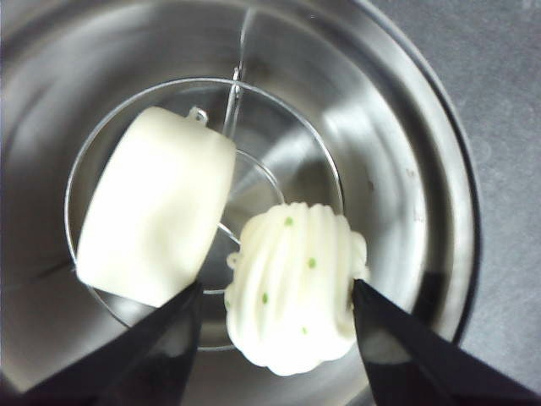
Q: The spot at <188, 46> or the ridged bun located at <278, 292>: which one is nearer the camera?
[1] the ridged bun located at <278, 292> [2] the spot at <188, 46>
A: 1
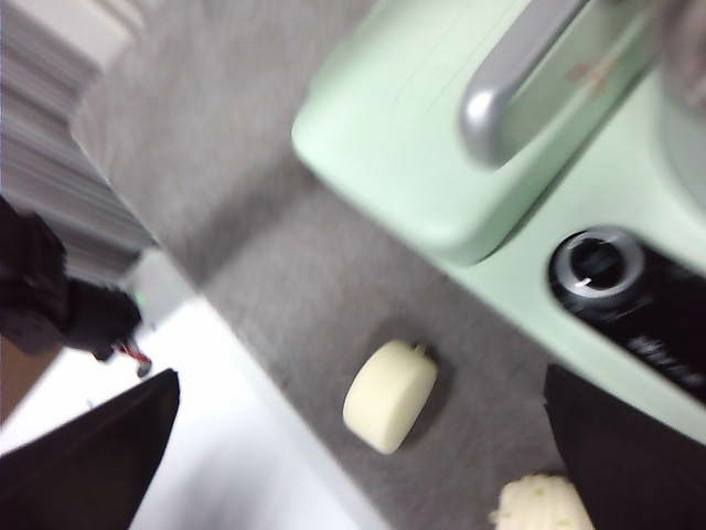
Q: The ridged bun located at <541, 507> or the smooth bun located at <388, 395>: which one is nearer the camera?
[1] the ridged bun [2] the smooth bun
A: 1
